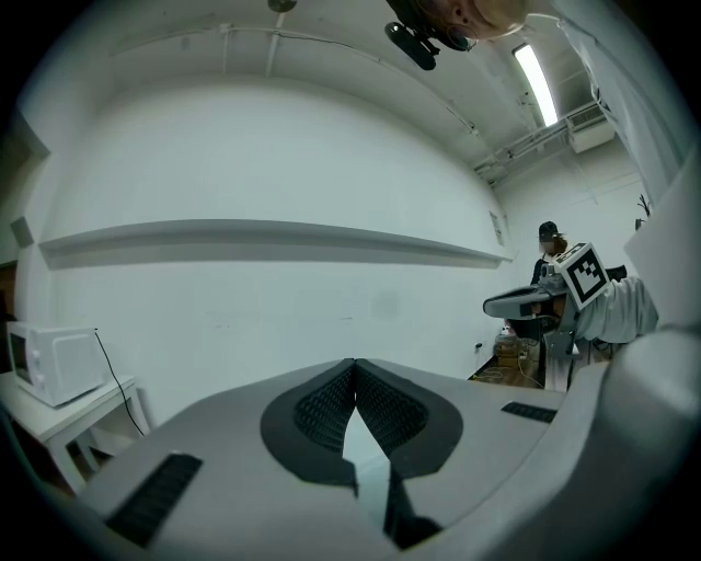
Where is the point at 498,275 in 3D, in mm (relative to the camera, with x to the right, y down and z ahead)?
(2274, -64, 2055)

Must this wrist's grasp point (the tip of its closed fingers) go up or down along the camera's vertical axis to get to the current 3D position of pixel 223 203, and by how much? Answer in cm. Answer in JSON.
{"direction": "up", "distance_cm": 39.7}

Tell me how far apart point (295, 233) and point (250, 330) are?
0.55 m

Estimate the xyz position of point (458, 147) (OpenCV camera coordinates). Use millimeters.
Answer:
(1568, -1945, 1783)

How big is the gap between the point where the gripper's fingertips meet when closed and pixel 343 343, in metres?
0.85

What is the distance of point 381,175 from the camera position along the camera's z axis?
3.402 ft

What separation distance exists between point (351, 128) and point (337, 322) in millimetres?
1408

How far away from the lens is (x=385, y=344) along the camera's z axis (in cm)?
101.6

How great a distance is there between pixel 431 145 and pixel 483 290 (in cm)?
188.7

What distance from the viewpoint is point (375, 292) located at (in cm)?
104.0

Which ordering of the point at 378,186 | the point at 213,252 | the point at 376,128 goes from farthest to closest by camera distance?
the point at 376,128 → the point at 378,186 → the point at 213,252

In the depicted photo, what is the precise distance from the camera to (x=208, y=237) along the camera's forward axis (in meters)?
0.67

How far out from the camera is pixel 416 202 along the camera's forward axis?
1157mm

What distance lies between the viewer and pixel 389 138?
1.19 meters

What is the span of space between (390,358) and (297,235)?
96.4 cm

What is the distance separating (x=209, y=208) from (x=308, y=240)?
0.52 metres

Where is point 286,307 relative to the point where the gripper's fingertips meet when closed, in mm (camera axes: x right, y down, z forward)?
(-340, 88, 695)

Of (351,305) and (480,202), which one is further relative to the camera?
(480,202)

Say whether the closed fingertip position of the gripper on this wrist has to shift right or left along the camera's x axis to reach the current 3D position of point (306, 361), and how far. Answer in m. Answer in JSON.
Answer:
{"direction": "left", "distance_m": 0.246}

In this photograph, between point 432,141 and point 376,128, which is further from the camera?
point 432,141

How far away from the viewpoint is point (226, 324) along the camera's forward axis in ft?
2.19

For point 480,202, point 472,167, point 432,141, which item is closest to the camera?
point 432,141

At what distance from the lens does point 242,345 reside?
68.5 centimetres

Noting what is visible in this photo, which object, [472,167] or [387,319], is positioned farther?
[472,167]

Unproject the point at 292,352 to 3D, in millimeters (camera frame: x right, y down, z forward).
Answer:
(-300, 373, 782)

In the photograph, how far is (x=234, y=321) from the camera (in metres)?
0.69

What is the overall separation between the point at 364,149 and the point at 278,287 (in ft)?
3.65
